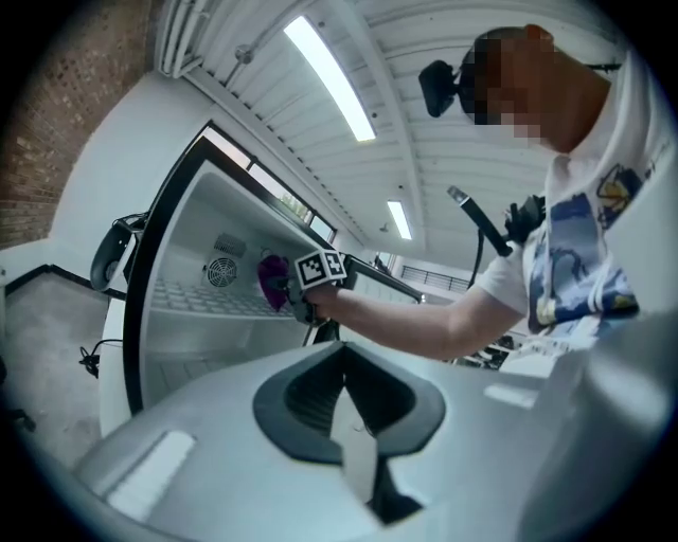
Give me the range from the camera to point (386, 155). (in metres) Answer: 1.69m.
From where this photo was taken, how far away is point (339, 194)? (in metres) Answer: 2.95m.
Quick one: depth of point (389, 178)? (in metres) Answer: 2.06m.
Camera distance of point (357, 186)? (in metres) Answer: 2.53m.
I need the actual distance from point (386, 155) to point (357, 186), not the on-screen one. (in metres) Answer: 0.89m.
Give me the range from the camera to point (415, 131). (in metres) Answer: 1.23m.
